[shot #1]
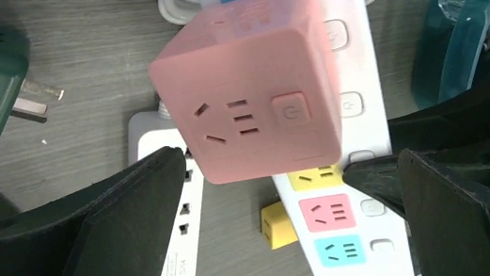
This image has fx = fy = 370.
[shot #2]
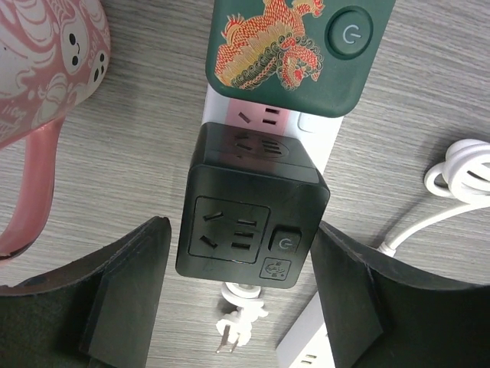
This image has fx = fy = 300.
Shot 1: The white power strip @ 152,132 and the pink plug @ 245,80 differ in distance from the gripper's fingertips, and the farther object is the white power strip.
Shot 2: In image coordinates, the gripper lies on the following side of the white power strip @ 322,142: left.
